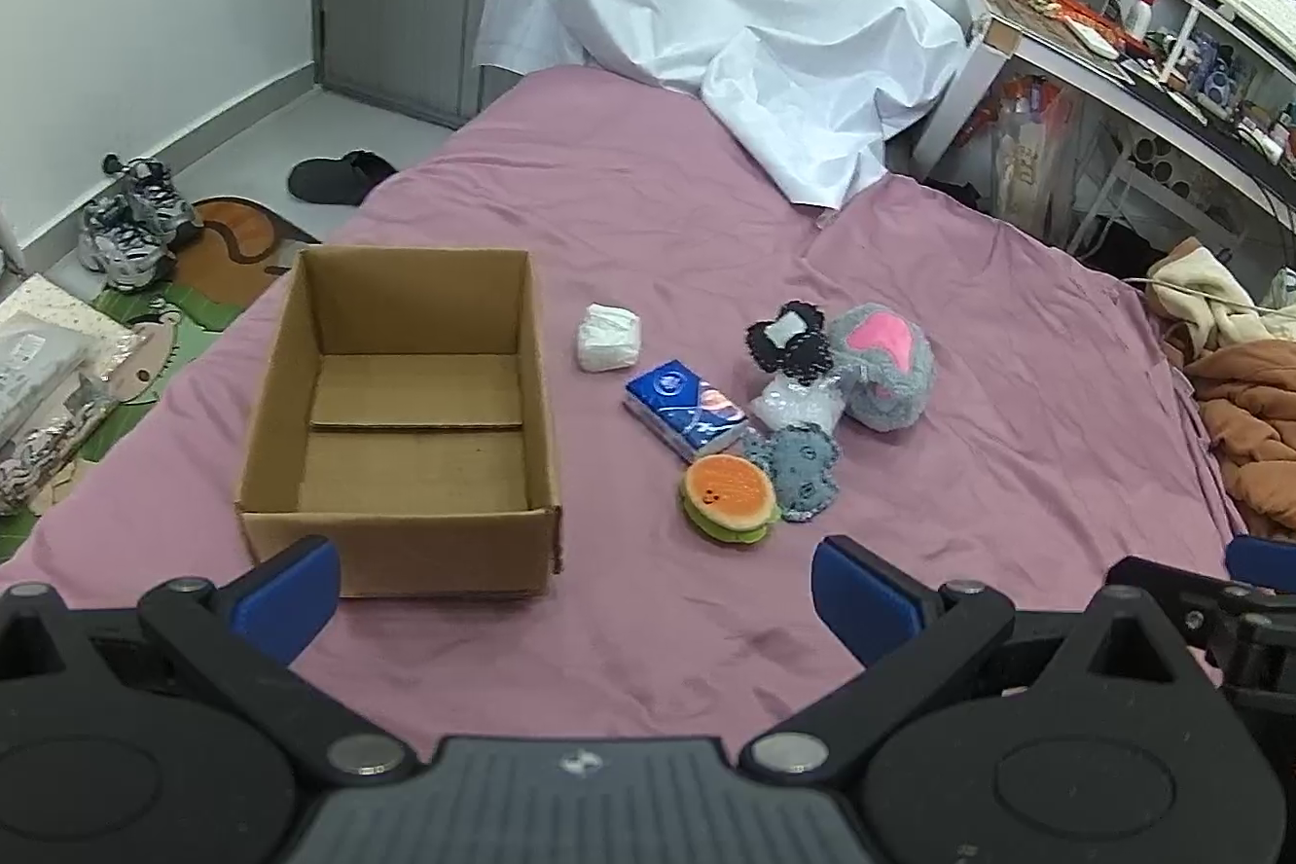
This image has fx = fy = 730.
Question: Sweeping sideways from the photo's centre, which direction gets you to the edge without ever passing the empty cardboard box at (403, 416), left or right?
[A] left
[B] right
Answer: [B] right

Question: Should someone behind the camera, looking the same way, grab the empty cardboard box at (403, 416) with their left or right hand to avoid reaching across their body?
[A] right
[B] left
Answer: [B] left

